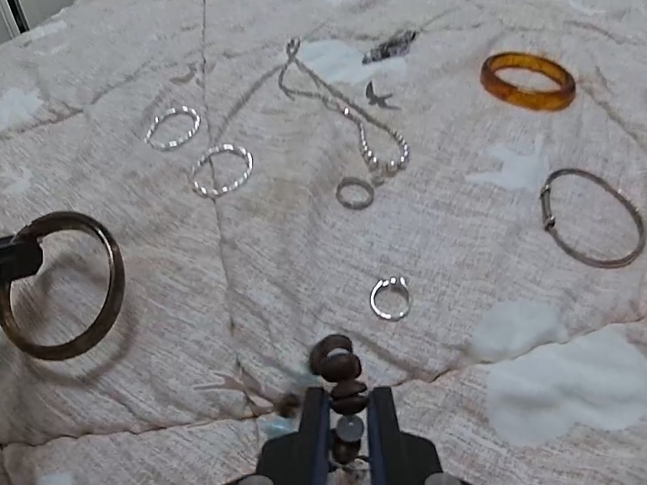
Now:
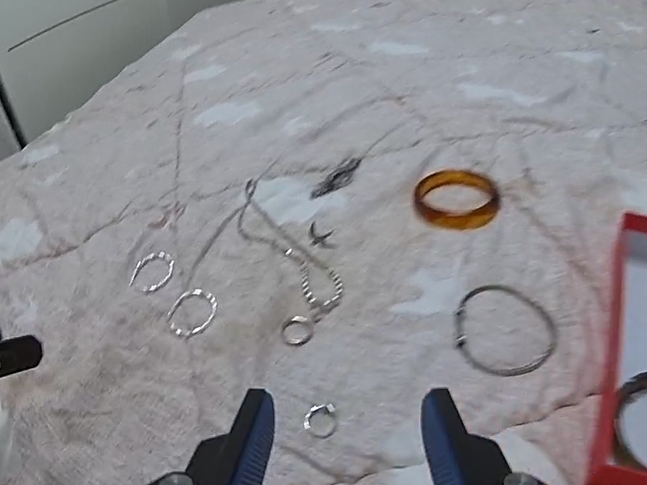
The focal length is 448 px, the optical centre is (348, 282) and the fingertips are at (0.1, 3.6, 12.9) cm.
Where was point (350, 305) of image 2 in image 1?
[419, 170]
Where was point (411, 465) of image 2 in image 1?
[502, 360]
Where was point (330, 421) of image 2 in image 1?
[402, 300]
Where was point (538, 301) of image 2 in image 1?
[625, 195]
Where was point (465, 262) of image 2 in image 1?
[547, 141]
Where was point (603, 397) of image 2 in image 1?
out of view
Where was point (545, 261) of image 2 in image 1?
[627, 155]
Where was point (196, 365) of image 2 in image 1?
[226, 229]
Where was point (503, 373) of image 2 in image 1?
[598, 263]
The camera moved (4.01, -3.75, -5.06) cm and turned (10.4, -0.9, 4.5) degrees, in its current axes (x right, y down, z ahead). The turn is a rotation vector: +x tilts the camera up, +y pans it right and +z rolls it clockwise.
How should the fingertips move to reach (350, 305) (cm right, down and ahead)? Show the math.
Same point in image 1: (419, 170)
Lens distortion: small
Corrected for the turn = (419, 170) rotated by (-10.4, 0.9, -4.5) degrees = (418, 248)
Disparity in x = 418 − 350 = 68 px
Pixels from centre = 418 − 348 = 70 px
Depth = (focal length × move right − pixels from centre × move ahead) / disparity = (448 × 4.01 − 70 × (-5.06)) / 68 = (1796.48 − (-354.2)) / 68 = 2150.68 / 68 = 31.6 cm
Right of the camera = (x − centre x) × depth / focal length = (350 − 348) × 31.6 / 448 = 0.1 cm
Down from the camera = (y − centre y) × depth / focal length = (305 − 282) × 31.6 / 448 = 1.6 cm
Offset = (right, down, depth) − fingertips = (0.1, 1.6, 31.6) − (0.1, 3.6, 12.9) = (0.0, -2.0, 18.7) cm
Would closing now pinch that exact spot? no
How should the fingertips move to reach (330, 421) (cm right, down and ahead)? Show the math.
Same point in image 1: (402, 300)
Lens distortion: small
Corrected for the turn = (402, 300) rotated by (-10.4, 0.9, -4.5) degrees = (415, 378)
Disparity in x = 415 − 330 = 85 px
Pixels from centre = 415 − 348 = 67 px
Depth = (focal length × move right − pixels from centre × move ahead) / disparity = (448 × 4.01 − 67 × (-5.06)) / 85 = (1796.48 − (-339.02)) / 85 = 2135.5 / 85 = 25.1 cm
Right of the camera ≈ -1.1 cm
Down from the camera ≈ 8.1 cm
Offset = (right, down, depth) − fingertips = (-1.1, 8.1, 25.1) − (0.1, 3.6, 12.9) = (-1.2, 4.5, 12.2) cm
Would closing now pinch that exact spot? no
